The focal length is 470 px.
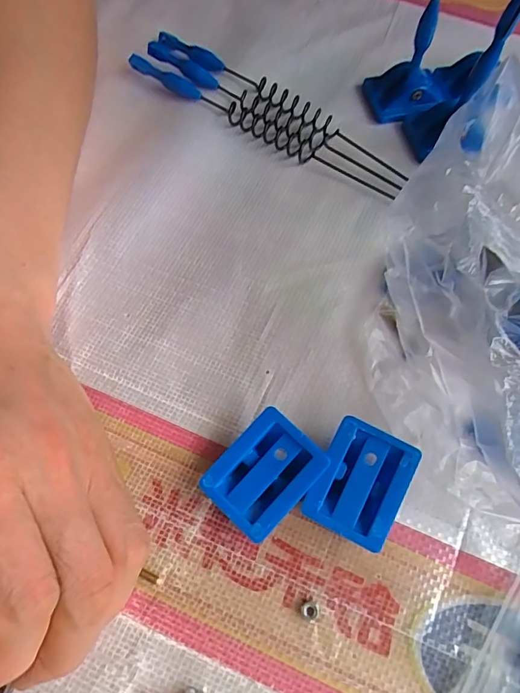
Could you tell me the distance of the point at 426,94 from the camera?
0.932 feet

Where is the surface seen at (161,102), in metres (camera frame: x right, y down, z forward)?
(-0.062, -0.154, 0.297)

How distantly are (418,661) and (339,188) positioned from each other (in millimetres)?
228

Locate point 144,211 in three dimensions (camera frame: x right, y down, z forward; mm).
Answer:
(-63, -74, 257)

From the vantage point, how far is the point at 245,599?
0.18 m

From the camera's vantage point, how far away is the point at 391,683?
0.18m

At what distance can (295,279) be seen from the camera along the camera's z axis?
9.53 inches

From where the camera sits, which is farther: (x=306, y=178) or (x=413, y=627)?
(x=306, y=178)

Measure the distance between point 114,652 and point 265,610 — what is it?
0.06 meters

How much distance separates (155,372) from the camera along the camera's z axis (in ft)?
0.73

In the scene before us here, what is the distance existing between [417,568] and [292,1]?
0.37 meters

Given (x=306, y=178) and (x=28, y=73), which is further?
(x=306, y=178)

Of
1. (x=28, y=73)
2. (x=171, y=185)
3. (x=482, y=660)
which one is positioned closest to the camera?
(x=482, y=660)

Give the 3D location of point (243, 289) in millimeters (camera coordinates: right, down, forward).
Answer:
(-8, -29, 239)

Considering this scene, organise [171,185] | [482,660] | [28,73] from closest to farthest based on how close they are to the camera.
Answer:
[482,660], [28,73], [171,185]

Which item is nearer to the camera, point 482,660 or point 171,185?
point 482,660

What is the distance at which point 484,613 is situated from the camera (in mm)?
186

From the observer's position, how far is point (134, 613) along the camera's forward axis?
0.18 metres

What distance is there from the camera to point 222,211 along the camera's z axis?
25.9 centimetres

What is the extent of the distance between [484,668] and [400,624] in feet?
0.11

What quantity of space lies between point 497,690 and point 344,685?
57 mm

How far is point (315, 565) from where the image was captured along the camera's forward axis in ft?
0.62

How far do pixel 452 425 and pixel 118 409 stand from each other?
144 millimetres
